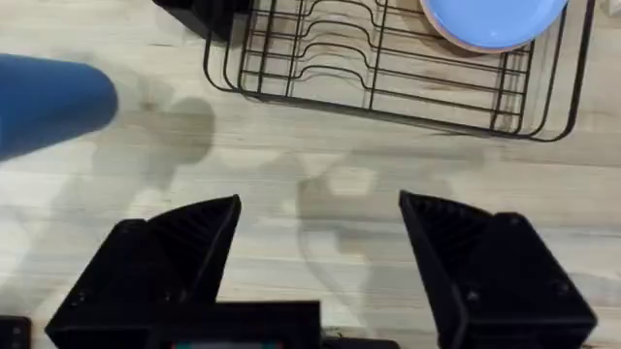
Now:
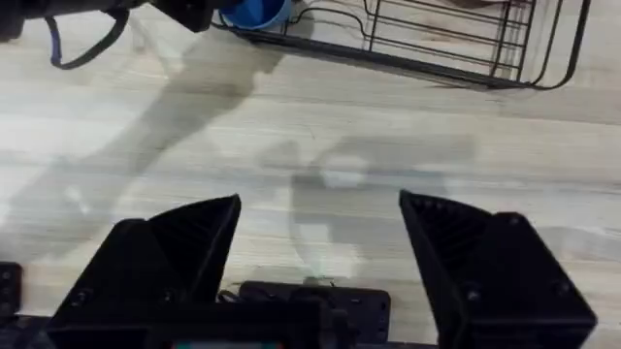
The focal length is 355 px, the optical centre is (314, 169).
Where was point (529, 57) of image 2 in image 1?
[529, 104]
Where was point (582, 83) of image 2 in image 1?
[585, 127]
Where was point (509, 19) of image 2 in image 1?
[508, 68]
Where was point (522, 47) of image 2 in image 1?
[522, 94]
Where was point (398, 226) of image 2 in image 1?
[404, 274]
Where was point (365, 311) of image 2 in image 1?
out of view
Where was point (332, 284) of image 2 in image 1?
[340, 335]
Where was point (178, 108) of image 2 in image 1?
[184, 160]
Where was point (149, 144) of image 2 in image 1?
[157, 197]
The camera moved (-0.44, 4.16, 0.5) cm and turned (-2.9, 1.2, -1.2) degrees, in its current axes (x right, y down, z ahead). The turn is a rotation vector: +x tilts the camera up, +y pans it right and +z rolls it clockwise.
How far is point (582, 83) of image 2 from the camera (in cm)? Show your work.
In image 1: (585, 127)
Lens distortion: small
Without the rotation = (585, 127) rotated by (2.9, -1.2, 1.2) degrees = (576, 115)
Disparity in y = 115 - 83 = 32 px
Pixels from centre = 115 - 169 = -54 px
Depth = (focal length * move down - pixels from centre * move ahead) / disparity = (355 * 4.16 - (-54) * 0.5) / 32 = (1476.8 - (-27)) / 32 = 1503.8 / 32 = 47.0 cm
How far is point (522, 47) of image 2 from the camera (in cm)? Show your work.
In image 1: (522, 94)
Lens distortion: small
Without the rotation = (522, 94) rotated by (2.9, -1.2, 1.2) degrees = (516, 80)
Disparity in y = 80 - 47 = 33 px
Pixels from centre = 80 - 169 = -89 px
Depth = (focal length * move down - pixels from centre * move ahead) / disparity = (355 * 4.16 - (-89) * 0.5) / 33 = (1476.8 - (-44.5)) / 33 = 1521.3 / 33 = 46.1 cm
